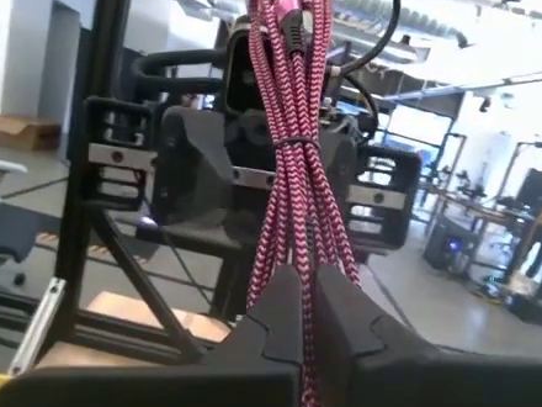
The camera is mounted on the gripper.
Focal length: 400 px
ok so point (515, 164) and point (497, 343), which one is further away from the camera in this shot Between point (515, 164) and point (497, 343), the object deeper in the scene is point (515, 164).
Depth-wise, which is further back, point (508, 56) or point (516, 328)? Given point (508, 56) and point (516, 328), the farther one from the lens is point (508, 56).
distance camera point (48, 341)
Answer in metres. Relative to the camera, point (48, 341) sits at a depth of 0.60 m.
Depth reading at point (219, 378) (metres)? Point (219, 378) appears at a camera distance of 0.03 m.
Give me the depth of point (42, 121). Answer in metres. The camera is separated from point (42, 121) by 5.20 m.
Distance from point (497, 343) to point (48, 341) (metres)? A string stretched from point (48, 341) to point (497, 343) would measure 3.57 m.
